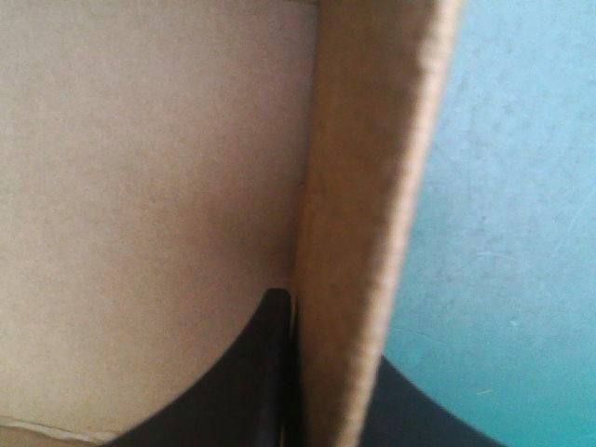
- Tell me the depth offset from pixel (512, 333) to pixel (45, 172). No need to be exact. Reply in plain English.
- Something like -3 cm.
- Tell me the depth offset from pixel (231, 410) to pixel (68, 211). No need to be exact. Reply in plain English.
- Something like 7 cm.
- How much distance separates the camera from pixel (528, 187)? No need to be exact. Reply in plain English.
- 15 cm, roughly.
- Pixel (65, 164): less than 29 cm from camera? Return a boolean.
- true
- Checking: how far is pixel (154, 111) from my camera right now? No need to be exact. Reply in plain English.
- Looks like 13 cm.
